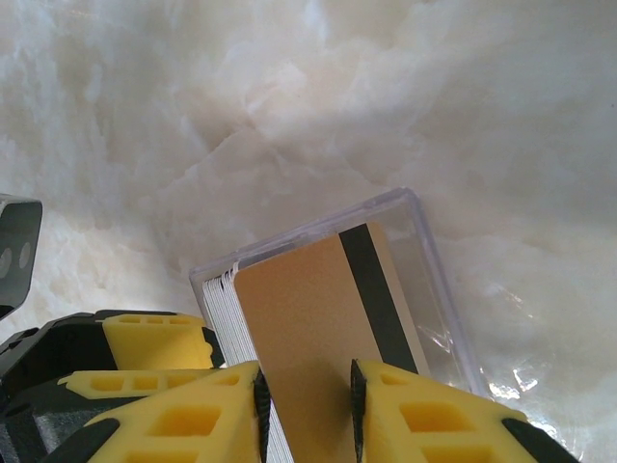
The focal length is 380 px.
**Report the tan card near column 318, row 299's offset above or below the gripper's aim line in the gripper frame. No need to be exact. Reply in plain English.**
Around 2 centimetres up, I think.

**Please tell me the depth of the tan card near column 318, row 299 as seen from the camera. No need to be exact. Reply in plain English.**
Estimated at 9 centimetres.

